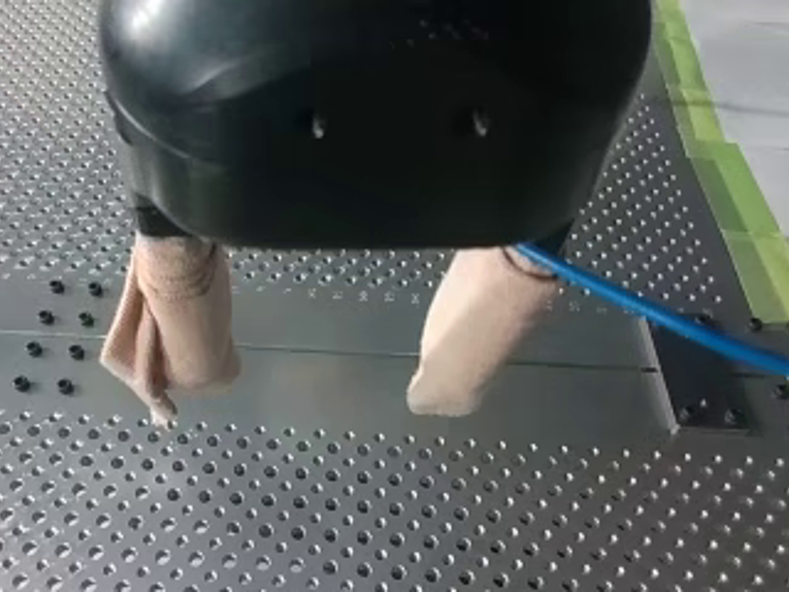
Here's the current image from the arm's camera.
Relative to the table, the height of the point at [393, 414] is 0.0 cm.
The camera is 43.8 cm above the table.
